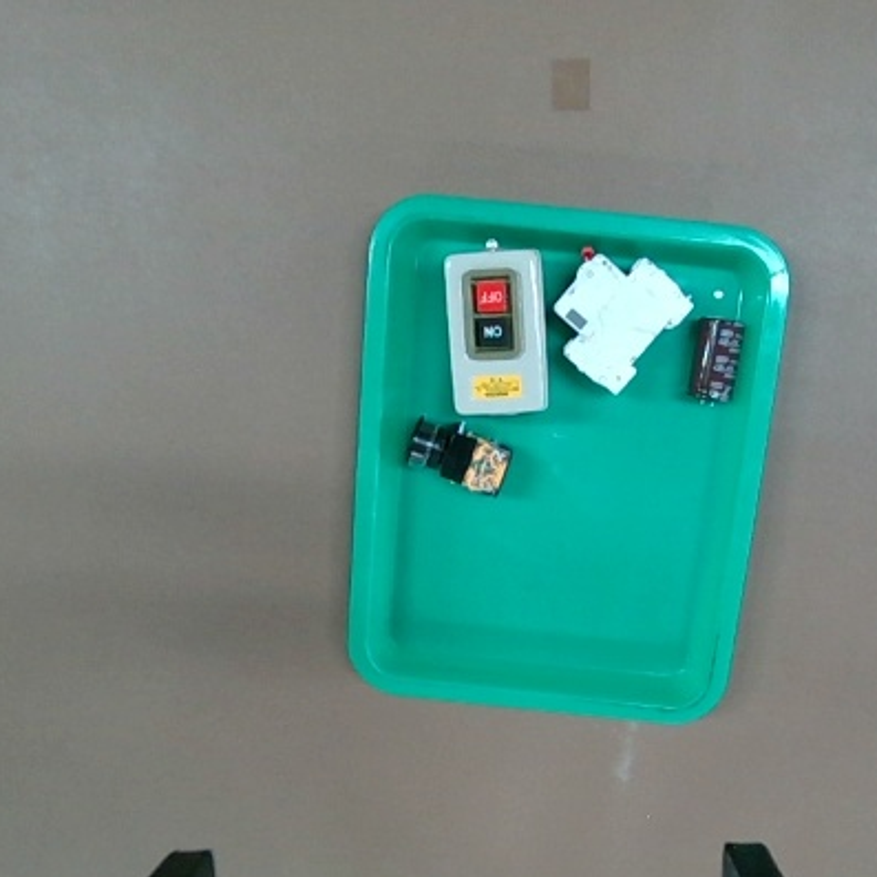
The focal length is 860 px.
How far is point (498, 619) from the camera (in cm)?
61.3
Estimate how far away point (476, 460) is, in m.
0.56
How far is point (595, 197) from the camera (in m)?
0.54
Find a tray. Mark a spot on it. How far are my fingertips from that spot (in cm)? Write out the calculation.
Where the fingertips would meet: pixel (474, 863), depth: about 16.4 cm
Tray: pixel (582, 590), depth: about 60.4 cm
Forward = object depth - fingertip depth = 60.4 - 16.4 = 44.0 cm
Right of the fingertips: about 4.8 cm
Down from the fingertips: about -2.6 cm
Distance = sqrt(forward^2 + right^2 + down^2) = sqrt(44.0^2 + 4.8^2 + (-2.6)^2) = 44.3 cm
